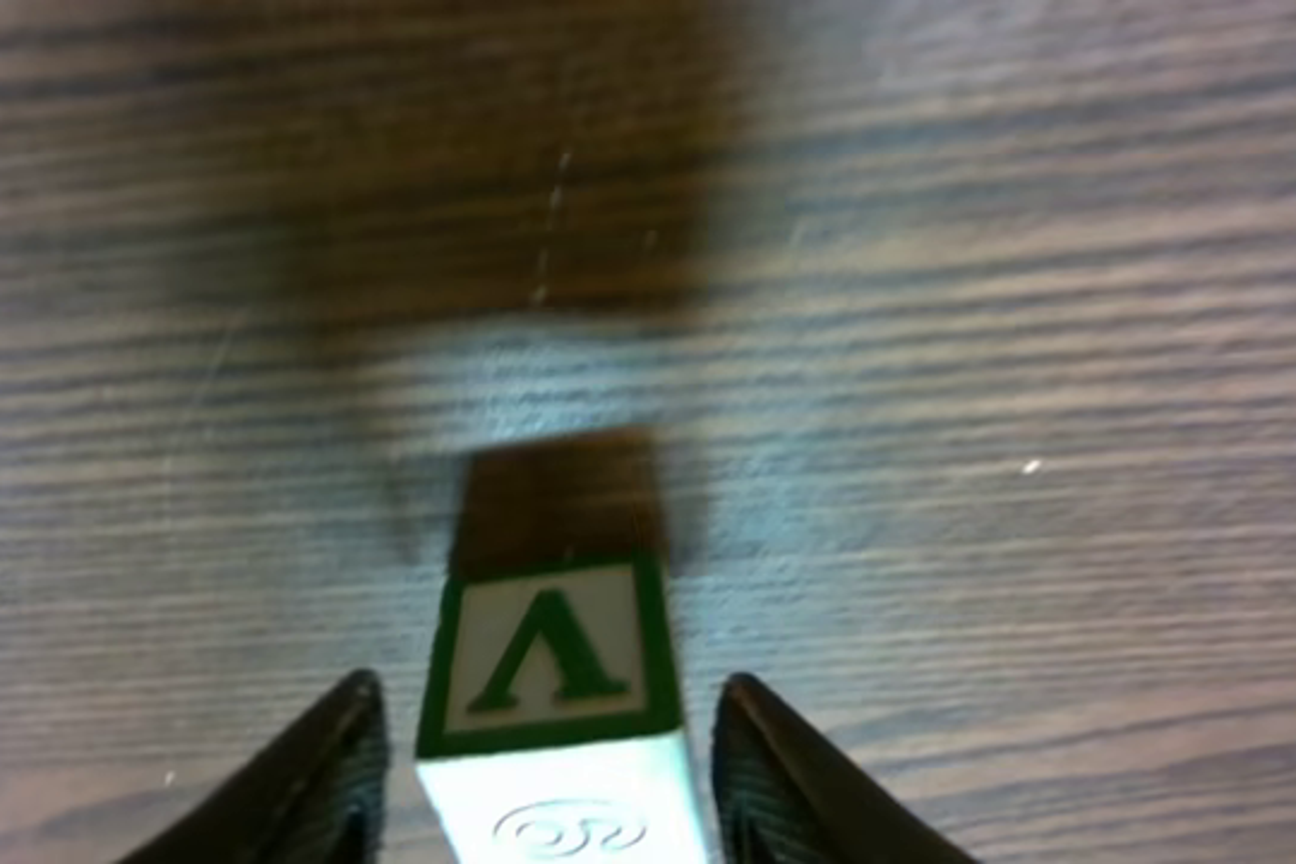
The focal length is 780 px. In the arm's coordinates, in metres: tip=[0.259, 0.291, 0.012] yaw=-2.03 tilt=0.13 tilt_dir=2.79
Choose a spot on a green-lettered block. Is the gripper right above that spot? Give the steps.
Green-lettered block: pixel (555, 699)
Spot straight below the gripper: (545, 714)
Offset right in the picture ≈ 0.001 m
Offset up in the picture ≈ 0.008 m
Picture right, in the arm's axes = (cos(yaw), sin(yaw)) = (cos(-2.03), sin(-2.03)) = (-0.443, -0.896)
Picture up, in the arm's axes = (-sin(yaw), cos(yaw)) = (0.896, -0.443)
Move = offset right × picture right + offset up × picture up = 0.001 × (-0.443, -0.896) + 0.008 × (0.896, -0.443) = (0.007, -0.004) m
Goal = tip + move = (0.259, 0.291) + (0.007, -0.004) = (0.266, 0.287) m
Length of the move = √(0.007² + (-0.004)²) = 0.008 m
Lined up (within 0.02 m)? 0.008 < 0.02, so yes
